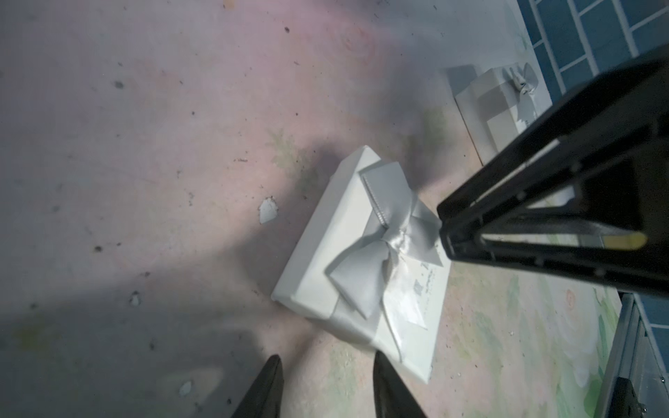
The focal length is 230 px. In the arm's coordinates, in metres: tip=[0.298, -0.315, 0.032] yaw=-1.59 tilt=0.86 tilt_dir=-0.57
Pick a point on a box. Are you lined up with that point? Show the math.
Box: at (361, 260)
Going straight down, the gripper lands at: (308, 347)
Offset right in the image ≈ 0.006 m
Offset up in the image ≈ 0.035 m
Image right, in the arm's axes = (cos(yaw), sin(yaw)) = (cos(-1.59), sin(-1.59)) = (-0.019, -1.000)
Image up, in the arm's axes = (-sin(yaw), cos(yaw)) = (1.000, -0.019)
Move = offset right × image right + offset up × image up = 0.006 × (-0.019, -1.000) + 0.035 × (1.000, -0.019) = (0.035, -0.007) m
Goal = tip + move = (0.298, -0.315) + (0.035, -0.007) = (0.333, -0.322) m
Length of the move = √(0.035² + (-0.007)²) = 0.036 m
Lined up (within 0.02 m)? 0.036 ≥ 0.02, so no
